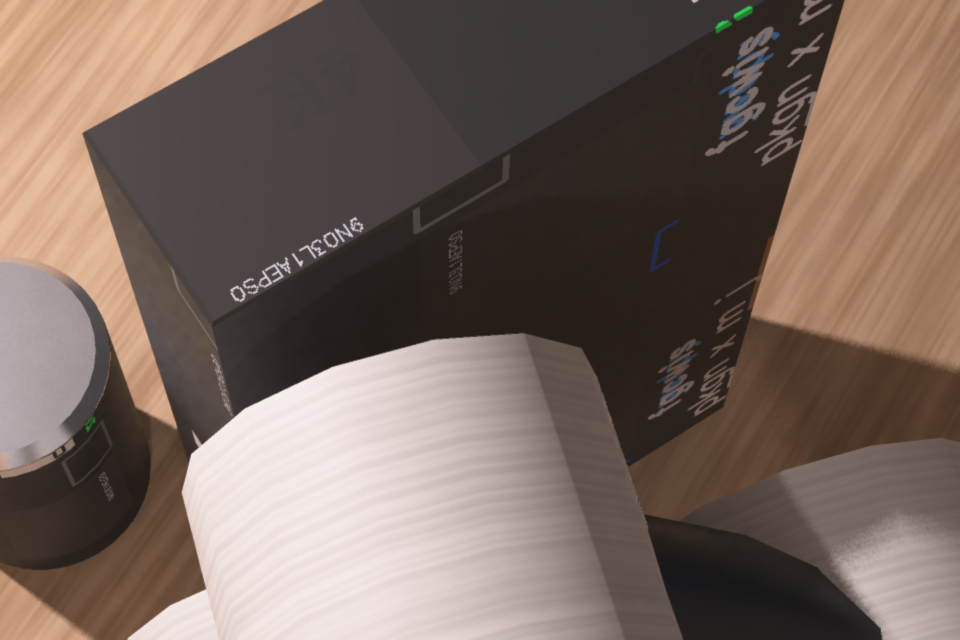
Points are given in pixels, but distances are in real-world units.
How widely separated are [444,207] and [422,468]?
2.61 inches

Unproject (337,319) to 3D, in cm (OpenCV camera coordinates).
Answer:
(-3.4, 0.0, 53.0)

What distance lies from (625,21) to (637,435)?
0.890ft

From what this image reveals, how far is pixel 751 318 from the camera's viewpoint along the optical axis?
823 millimetres

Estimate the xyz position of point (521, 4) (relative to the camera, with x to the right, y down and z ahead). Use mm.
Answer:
(10, -75, 526)

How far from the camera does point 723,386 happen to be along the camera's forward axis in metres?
0.784

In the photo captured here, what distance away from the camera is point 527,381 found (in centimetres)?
50.0

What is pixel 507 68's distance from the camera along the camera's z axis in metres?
0.518

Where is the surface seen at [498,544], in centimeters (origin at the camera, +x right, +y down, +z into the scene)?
(0.4, 4.8, 47.6)

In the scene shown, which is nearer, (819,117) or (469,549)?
(469,549)

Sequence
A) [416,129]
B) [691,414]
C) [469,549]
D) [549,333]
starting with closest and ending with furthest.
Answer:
[469,549]
[416,129]
[549,333]
[691,414]

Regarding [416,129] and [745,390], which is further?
[745,390]

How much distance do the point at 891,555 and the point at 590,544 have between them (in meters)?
0.104

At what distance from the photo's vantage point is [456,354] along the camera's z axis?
1.626ft

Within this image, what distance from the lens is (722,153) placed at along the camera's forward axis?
1.942ft

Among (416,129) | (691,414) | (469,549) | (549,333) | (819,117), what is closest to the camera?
(469,549)

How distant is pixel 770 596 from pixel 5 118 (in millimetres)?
436

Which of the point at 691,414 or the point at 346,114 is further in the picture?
the point at 691,414

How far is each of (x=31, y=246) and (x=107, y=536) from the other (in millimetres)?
126

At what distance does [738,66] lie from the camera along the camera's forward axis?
1.800ft

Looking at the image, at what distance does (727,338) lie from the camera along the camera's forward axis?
73.8 centimetres

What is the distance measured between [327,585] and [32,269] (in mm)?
264

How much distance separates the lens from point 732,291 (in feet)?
2.292
